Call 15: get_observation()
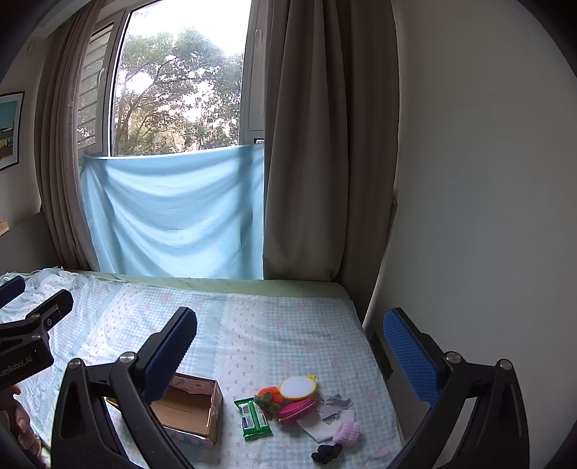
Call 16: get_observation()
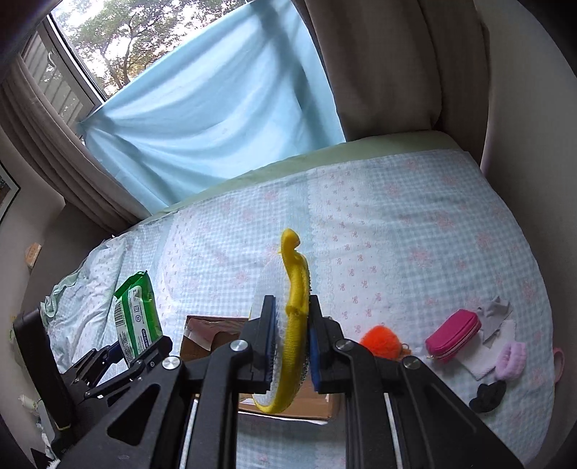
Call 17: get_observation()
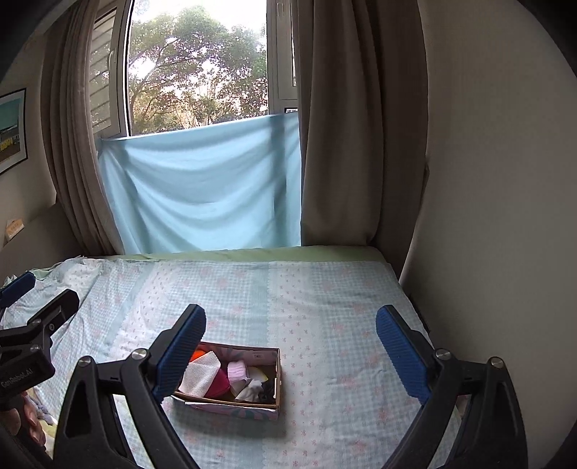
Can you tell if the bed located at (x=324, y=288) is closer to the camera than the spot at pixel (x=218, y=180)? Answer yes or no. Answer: yes
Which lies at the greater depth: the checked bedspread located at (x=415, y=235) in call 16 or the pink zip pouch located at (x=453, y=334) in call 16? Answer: the checked bedspread
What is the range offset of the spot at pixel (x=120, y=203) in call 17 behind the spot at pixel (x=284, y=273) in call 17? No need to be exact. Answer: Approximately 0.22 m.
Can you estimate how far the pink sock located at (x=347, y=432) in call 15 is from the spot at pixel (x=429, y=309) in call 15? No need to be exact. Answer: Straight line: 0.46 m.
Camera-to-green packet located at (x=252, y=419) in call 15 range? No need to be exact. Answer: Its depth is about 0.44 m.
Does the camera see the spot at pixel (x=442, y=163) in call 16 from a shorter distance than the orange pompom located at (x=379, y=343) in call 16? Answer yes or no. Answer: no
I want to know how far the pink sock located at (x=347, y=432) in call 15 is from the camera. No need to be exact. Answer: The depth is 0.38 m.
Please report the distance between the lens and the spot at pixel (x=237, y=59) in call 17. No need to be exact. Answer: The camera is 0.83 m from the spot at pixel (x=237, y=59) in call 17.
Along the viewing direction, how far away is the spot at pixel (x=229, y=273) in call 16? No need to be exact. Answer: Estimated at 0.58 m.
